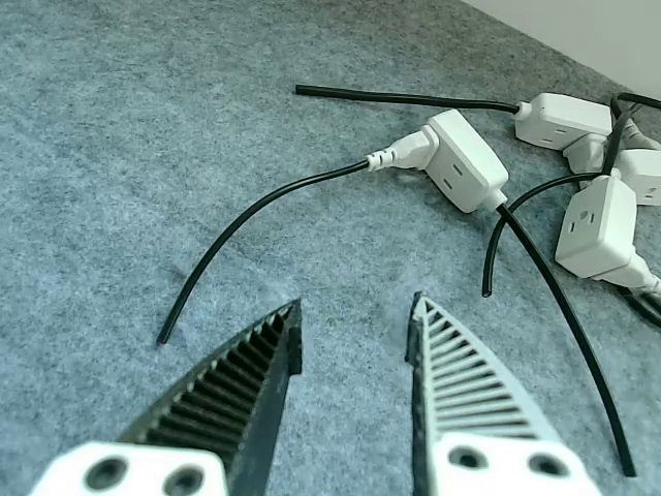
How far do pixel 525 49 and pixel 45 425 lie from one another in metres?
0.36

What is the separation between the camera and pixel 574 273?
0.24 meters

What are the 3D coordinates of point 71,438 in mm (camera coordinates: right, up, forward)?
(-86, -63, 156)

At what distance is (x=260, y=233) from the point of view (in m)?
0.21

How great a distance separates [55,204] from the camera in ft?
0.65

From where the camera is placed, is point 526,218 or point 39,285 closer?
point 39,285

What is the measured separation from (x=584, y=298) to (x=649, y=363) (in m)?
0.04

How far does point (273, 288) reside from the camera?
20.1 cm

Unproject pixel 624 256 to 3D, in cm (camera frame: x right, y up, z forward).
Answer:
(13.7, -0.3, 21.9)

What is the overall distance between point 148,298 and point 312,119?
132 mm

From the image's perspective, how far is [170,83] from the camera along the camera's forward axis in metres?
0.25

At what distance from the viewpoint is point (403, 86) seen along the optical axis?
0.29 metres

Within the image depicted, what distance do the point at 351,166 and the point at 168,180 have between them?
8.6 cm

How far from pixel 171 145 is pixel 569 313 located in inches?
8.04

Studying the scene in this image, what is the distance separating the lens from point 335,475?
16.8 centimetres

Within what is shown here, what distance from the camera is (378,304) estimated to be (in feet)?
0.68

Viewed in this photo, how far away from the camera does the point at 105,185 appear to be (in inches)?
8.23

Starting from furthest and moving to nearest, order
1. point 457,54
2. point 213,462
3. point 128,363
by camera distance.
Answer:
1. point 457,54
2. point 128,363
3. point 213,462

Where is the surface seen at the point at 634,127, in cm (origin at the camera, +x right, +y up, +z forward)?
(19.2, 7.7, 29.6)

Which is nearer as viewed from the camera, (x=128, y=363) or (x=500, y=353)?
(x=128, y=363)

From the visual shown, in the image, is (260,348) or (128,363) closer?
(260,348)

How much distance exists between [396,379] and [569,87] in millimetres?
257

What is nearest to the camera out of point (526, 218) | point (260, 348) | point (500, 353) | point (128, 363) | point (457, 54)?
point (260, 348)
